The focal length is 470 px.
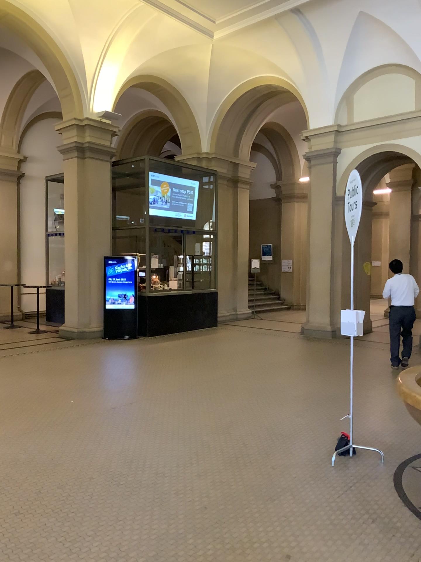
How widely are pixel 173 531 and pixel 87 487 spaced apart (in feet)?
2.85

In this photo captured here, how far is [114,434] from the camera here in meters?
4.44

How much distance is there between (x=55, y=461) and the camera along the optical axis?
3.85 metres

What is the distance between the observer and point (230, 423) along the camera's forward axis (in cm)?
473

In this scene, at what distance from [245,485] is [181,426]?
4.35ft

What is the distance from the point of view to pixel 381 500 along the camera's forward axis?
3.27 m

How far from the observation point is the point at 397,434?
446cm

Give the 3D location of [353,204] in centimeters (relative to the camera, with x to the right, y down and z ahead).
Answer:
(128, -63, 417)

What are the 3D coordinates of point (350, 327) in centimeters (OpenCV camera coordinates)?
(120, 44, 395)

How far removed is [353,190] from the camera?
13.6ft

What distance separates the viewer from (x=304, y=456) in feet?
13.0

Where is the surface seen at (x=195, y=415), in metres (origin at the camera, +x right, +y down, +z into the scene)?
(-0.15, 1.50, 4.99)

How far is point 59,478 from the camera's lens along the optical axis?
3555mm

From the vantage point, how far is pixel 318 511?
3121 mm
